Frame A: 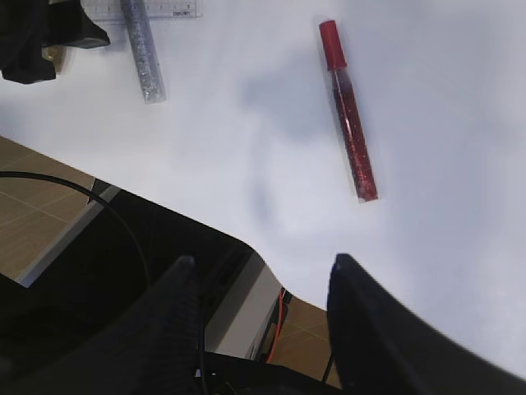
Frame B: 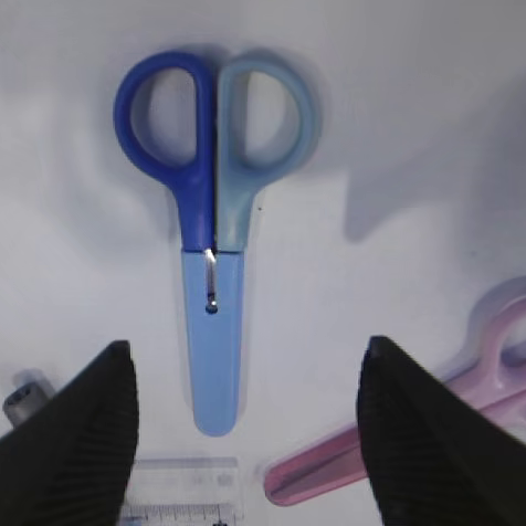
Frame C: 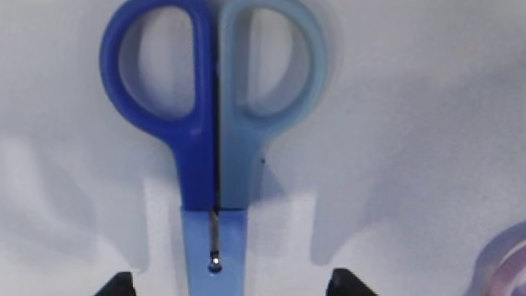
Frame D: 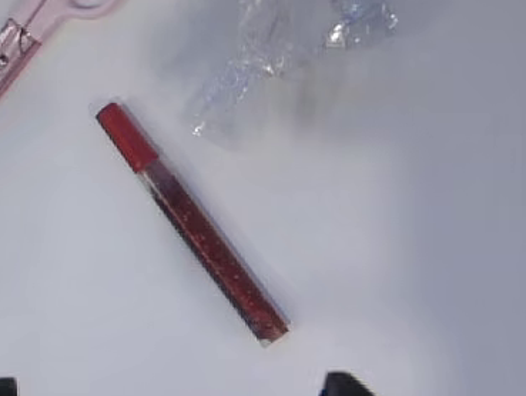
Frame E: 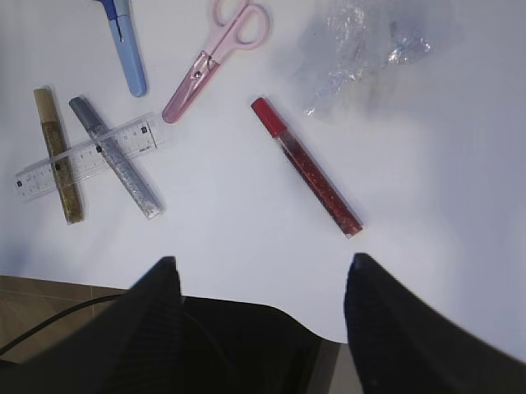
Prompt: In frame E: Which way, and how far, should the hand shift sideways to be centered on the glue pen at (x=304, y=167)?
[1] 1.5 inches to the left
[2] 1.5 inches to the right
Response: 2

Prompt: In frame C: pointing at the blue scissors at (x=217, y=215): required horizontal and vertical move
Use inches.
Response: 0.1 inches to the left and 0.6 inches up.

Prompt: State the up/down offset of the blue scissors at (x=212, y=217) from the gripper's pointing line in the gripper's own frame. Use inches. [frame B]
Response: 0.6 inches up.

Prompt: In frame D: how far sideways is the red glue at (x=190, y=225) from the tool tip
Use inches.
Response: 0.6 inches to the right.

